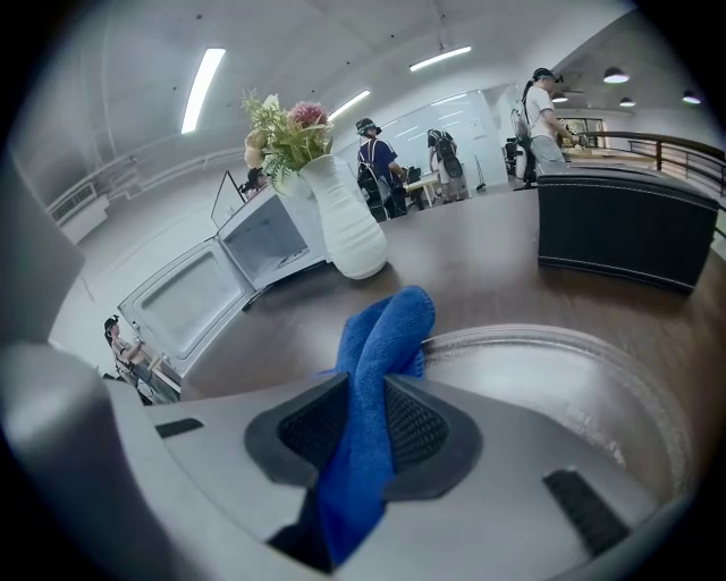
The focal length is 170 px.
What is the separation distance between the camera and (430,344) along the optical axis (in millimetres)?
131

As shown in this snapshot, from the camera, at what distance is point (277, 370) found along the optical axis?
20.1cm

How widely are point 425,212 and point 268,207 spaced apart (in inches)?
18.25

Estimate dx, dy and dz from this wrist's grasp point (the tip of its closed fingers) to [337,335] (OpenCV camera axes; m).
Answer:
(-0.028, 0.004, 0.103)

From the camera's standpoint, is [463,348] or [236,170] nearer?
[463,348]

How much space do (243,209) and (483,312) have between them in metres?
0.568

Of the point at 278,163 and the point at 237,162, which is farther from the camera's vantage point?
the point at 237,162

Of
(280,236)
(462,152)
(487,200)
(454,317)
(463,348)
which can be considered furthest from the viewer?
(462,152)

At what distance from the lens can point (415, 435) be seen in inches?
2.65

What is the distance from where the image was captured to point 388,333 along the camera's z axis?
11.7 centimetres

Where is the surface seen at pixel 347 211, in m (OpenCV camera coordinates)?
(-0.027, -0.120, 0.245)

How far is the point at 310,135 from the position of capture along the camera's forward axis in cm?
18.2

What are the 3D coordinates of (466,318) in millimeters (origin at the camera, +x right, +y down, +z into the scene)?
(95, 26, 145)

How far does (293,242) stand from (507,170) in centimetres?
486.0

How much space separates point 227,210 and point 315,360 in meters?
2.304

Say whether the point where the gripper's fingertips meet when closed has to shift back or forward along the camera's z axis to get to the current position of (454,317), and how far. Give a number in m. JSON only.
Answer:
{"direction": "forward", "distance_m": 0.047}

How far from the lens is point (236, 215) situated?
40.0cm

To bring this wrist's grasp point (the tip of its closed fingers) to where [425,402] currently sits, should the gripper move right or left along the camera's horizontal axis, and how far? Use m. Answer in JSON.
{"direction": "right", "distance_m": 0.034}

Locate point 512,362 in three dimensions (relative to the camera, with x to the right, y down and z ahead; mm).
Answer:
(98, 48, 88)

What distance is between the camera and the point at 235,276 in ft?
1.622

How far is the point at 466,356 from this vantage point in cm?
10.9

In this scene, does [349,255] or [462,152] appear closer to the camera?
[349,255]

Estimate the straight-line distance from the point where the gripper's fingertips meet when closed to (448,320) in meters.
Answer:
0.102

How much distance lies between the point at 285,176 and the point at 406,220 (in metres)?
0.384

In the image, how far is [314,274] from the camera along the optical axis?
18.03 inches

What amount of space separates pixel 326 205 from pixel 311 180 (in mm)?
45

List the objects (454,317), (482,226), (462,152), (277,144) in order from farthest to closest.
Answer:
(462,152), (482,226), (277,144), (454,317)
